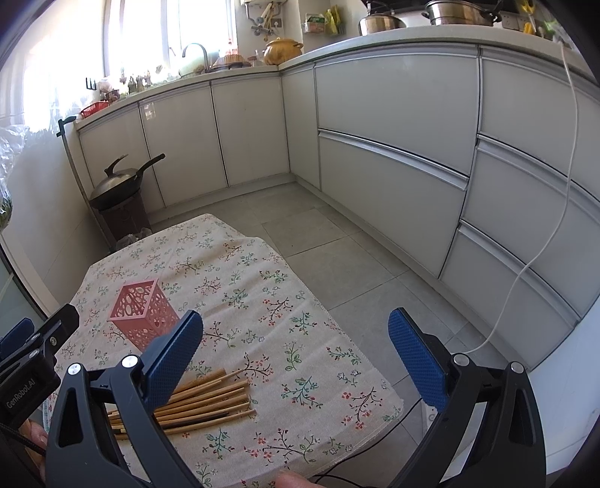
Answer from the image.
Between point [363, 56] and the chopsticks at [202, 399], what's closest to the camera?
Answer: the chopsticks at [202, 399]
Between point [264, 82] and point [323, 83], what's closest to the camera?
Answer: point [323, 83]
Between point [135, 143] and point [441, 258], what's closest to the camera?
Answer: point [441, 258]
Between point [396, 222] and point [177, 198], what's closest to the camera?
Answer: point [396, 222]
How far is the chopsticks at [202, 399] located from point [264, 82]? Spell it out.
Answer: one hundred thirty-nine centimetres
